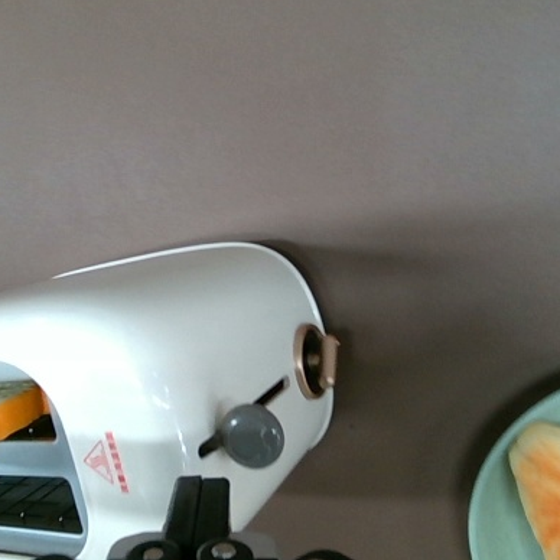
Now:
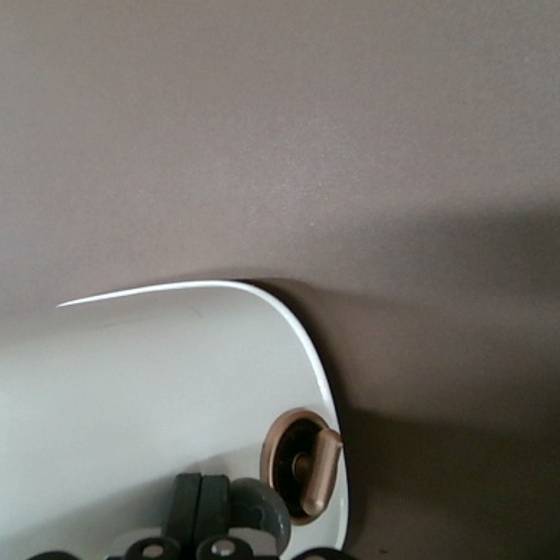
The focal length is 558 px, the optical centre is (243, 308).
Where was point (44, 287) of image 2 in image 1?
[25, 265]
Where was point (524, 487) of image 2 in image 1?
[448, 360]
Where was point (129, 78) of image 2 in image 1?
[130, 87]
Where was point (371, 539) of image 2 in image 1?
[345, 420]
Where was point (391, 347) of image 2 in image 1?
[359, 281]
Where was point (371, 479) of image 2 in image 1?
[345, 377]
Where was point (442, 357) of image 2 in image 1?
[394, 284]
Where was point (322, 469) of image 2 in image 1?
[330, 358]
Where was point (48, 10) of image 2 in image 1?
[40, 22]
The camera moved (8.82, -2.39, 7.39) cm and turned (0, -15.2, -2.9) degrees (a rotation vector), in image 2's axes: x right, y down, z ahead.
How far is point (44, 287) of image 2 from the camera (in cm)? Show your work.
Match in image 1: (25, 265)
Lens distortion: small
Without the rotation = (25, 265) rotated by (0, 15.2, 2.9) degrees = (185, 261)
Disparity in x = 185 - 44 = 141 px
Pixels from centre = 185 - 243 = -58 px
Depth = (focal length * move right - pixels from centre * move ahead) / disparity = (558 * 8.82 - (-58) * 7.39) / 141 = (4921.56 - (-428.62)) / 141 = 5350.18 / 141 = 37.9 cm
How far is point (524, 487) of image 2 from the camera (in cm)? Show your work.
Match in image 1: (448, 360)
Lens distortion: small
Without the rotation = (448, 360) rotated by (0, 15.2, 2.9) degrees = (635, 384)
Disparity in x = 635 - 524 = 111 px
Pixels from centre = 635 - 243 = 392 px
Depth = (focal length * move right - pixels from centre * move ahead) / disparity = (558 * 8.82 - 392 * 7.39) / 111 = (4921.56 - 2896.88) / 111 = 2024.68 / 111 = 18.2 cm
